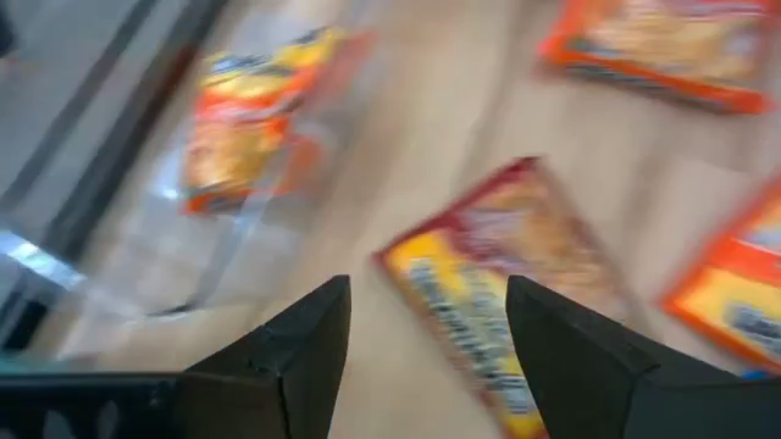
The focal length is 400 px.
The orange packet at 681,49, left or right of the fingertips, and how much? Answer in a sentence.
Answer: The horizontal offset in the image from the tool tip to the orange packet at 681,49 is 172 mm right.
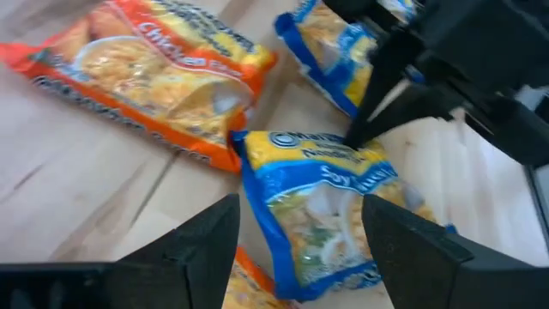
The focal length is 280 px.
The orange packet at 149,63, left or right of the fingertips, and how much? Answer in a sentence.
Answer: The horizontal offset in the image from the tool tip to the orange packet at 149,63 is 83 mm left.
